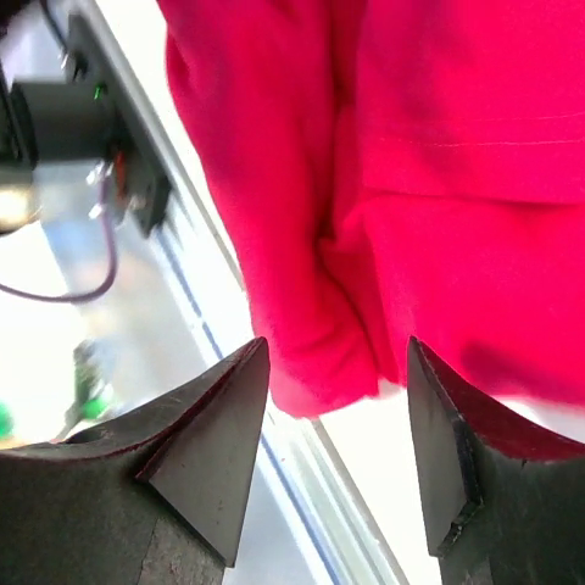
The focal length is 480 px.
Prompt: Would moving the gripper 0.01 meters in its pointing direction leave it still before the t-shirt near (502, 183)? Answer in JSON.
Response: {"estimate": true}

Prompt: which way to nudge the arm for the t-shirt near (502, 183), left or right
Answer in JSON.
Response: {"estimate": "right"}

